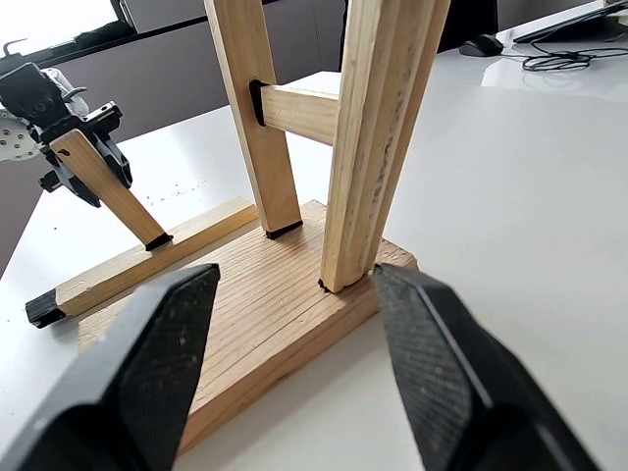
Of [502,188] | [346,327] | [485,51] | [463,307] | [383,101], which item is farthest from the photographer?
[485,51]

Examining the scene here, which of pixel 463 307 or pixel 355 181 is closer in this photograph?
pixel 463 307

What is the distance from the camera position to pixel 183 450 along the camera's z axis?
0.17 m

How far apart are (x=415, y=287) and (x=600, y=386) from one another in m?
0.16

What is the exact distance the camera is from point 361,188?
0.495ft

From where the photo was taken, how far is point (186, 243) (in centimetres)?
31.7

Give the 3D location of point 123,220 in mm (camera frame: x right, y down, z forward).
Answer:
(-174, -32, 288)

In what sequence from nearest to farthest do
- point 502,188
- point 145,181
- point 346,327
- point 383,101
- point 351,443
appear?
1. point 383,101
2. point 351,443
3. point 346,327
4. point 502,188
5. point 145,181

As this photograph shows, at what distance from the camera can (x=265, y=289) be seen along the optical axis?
0.23m

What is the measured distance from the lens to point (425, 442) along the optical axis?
7.0 cm

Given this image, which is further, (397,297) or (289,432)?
(289,432)

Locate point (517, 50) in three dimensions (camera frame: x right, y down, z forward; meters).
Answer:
(0.472, -0.450, 0.656)

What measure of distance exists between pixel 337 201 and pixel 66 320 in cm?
28.2

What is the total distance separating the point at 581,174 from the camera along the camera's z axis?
11.14 inches

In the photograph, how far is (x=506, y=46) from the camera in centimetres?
69.5

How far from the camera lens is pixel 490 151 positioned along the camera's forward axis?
13.78 inches

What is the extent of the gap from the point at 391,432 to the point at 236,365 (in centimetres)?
9.4

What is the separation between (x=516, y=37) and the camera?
697 millimetres

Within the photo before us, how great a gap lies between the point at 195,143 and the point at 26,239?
0.34 meters

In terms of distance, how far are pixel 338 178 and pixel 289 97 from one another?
72 mm

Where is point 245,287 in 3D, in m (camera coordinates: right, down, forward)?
(-0.046, 0.026, 0.233)
